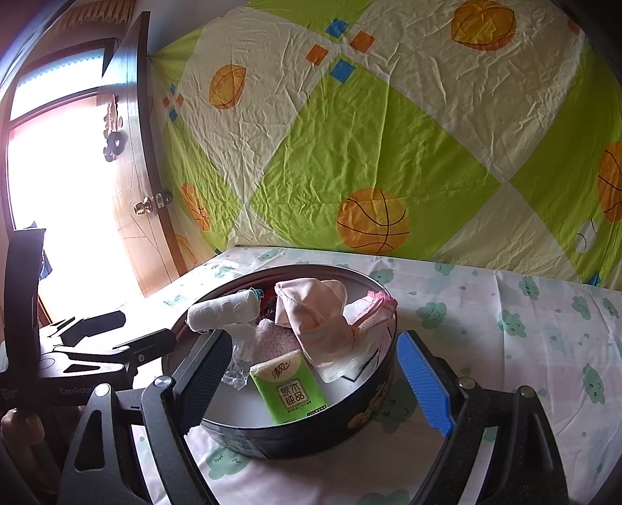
<question>Relative to the camera, is the surface at [441, 377] nearer than the surface at [382, 436]? Return a boolean.</question>
<answer>True</answer>
<question>what depth is the surface at [412, 212] at
Give it in inches.</question>
<answer>15.6 inches.</answer>
<question>If I'm looking through this camera, how far away is the surface at [390, 284]? Give it in inches.</question>
<answer>15.7 inches.</answer>
